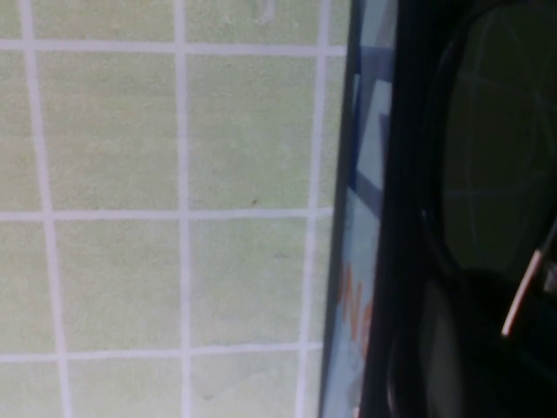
Operator: What distance is the surface at 164,262 from the camera at, in m? Leave out the unit.
Robot: 0.164
Operator: Estimate the camera's range to the surface at 294,37. I need it in m. Leave out the unit.
Robot: 0.146
Operator: Need depth of the surface at 222,97 from the camera. I need it in m. Leave out the unit.
Robot: 0.149
Operator: Range to the surface at 340,242, in m? Leave out the unit.
Robot: 0.166
Operator: I want to know how far the surface at 160,329 is from the camera. I need it in m. Leave out the unit.
Robot: 0.172
Operator: how far between the surface at 170,189 and the surface at 164,262
I need it in m. Leave out the unit.
Robot: 0.024
Operator: Find the real distance, not the image one, between the surface at 160,329 and the surface at 222,97. I need it in m. Leave out the unit.
Robot: 0.077
